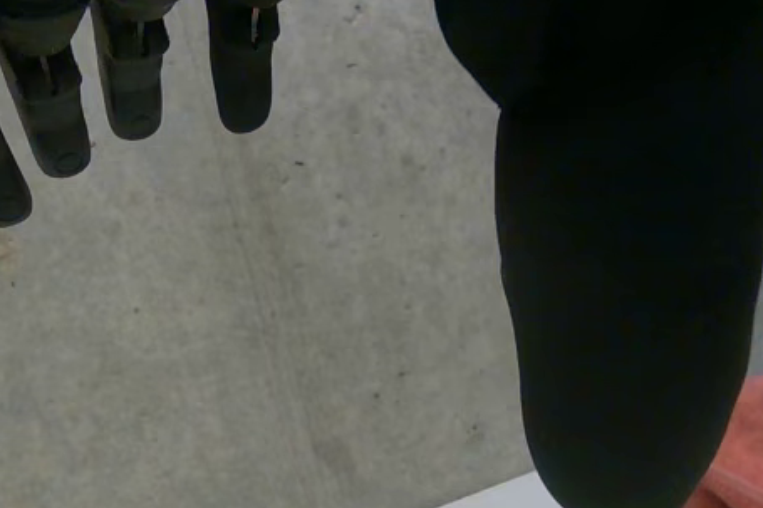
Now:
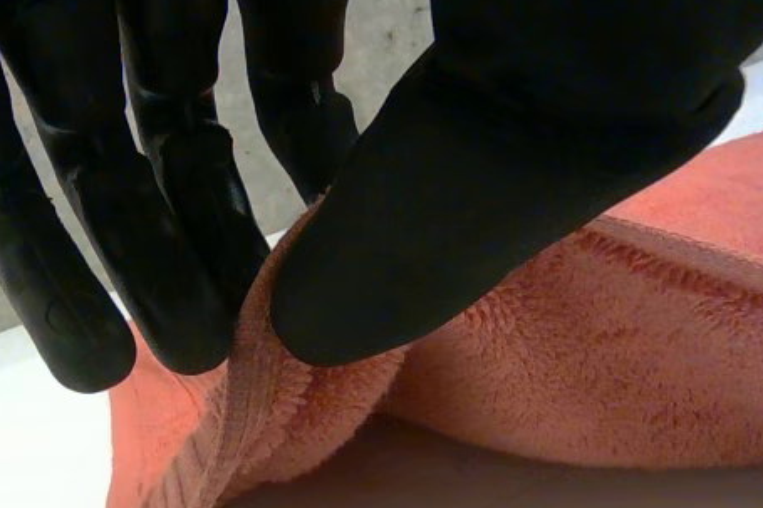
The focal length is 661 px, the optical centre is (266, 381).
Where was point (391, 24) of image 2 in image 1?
[377, 388]
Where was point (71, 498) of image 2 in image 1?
out of view
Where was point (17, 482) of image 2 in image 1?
out of view
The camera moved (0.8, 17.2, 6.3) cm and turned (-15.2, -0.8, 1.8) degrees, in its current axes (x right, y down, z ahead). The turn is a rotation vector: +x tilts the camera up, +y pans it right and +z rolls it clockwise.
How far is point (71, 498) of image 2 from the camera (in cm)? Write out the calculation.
In image 1: out of view, so can't triangulate
Depth ≈ 32.2 cm
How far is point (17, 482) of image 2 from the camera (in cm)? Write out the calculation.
In image 1: out of view, so can't triangulate
Depth ≈ 35.2 cm
